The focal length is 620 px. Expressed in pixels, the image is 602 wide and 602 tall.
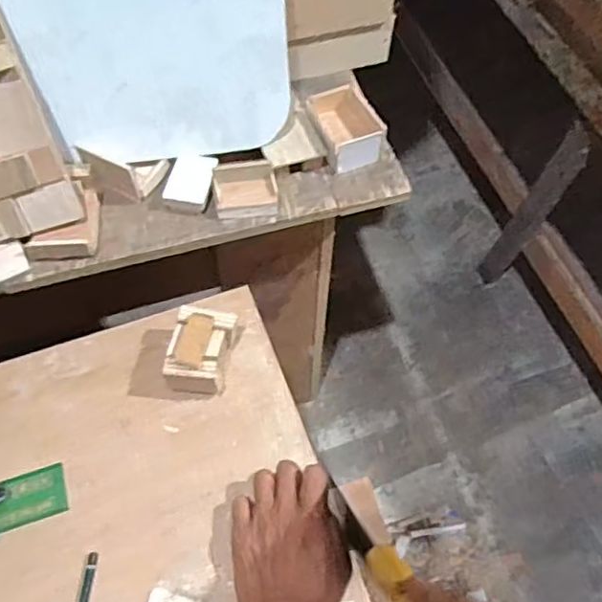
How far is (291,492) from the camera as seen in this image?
539 millimetres

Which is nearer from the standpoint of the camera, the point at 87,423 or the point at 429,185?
the point at 87,423

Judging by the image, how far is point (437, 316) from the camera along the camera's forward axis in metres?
1.549

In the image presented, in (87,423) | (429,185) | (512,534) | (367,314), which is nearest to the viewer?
(87,423)

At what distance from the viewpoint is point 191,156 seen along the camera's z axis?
716 mm

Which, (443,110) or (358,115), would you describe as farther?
(443,110)

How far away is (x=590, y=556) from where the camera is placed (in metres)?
1.297

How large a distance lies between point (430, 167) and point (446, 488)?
0.936 m

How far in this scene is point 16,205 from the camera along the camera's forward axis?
63.5cm

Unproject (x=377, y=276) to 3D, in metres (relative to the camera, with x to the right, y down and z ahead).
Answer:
(0.201, -0.066, 1.615)

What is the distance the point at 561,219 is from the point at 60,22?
1.529 metres

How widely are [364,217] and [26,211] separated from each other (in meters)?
1.110

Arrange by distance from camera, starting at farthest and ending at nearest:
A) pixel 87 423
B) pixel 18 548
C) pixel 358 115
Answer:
pixel 358 115 → pixel 87 423 → pixel 18 548

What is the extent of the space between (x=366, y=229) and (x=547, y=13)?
2.206 feet

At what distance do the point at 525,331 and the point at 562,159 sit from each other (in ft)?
1.490

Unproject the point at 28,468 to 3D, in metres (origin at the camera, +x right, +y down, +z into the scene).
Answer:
(-0.256, 0.157, 0.580)

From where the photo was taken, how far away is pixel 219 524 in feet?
1.844

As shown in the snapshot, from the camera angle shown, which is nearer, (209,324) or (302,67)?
(209,324)

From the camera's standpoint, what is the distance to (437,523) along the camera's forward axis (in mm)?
1298

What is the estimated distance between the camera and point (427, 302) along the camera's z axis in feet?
5.124

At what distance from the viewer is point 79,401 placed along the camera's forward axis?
61.3 centimetres

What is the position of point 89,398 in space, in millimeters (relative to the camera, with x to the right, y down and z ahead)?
(-210, 97, 614)

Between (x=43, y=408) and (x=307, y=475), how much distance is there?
0.274 metres
